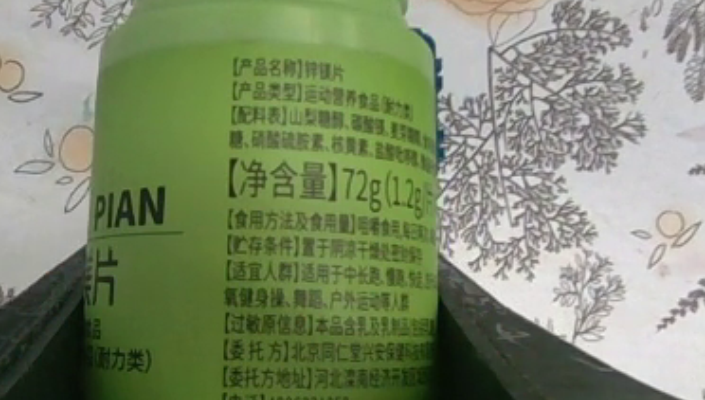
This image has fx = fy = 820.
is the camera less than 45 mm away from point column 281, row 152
no
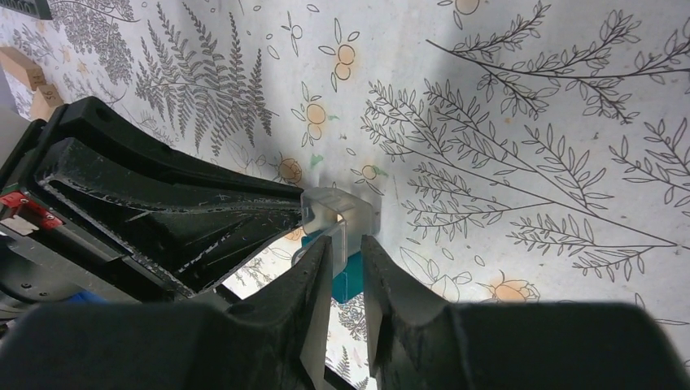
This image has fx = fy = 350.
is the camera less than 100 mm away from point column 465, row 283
no
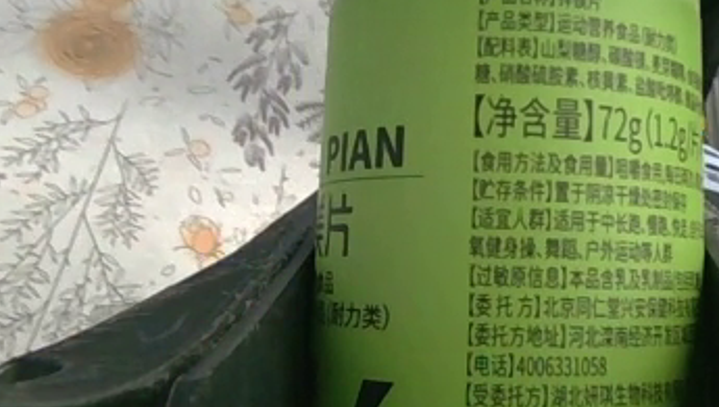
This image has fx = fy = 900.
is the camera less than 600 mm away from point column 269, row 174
yes
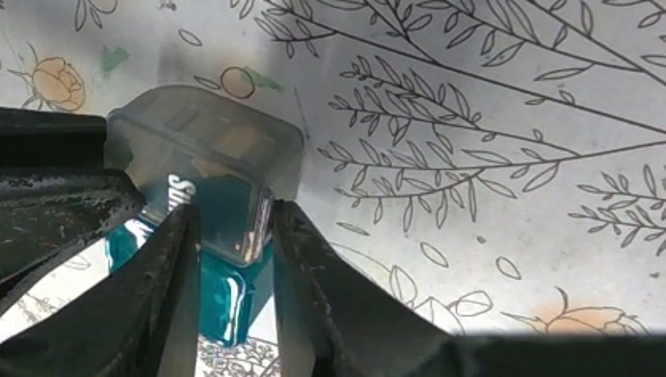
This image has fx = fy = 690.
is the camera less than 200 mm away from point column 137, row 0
yes
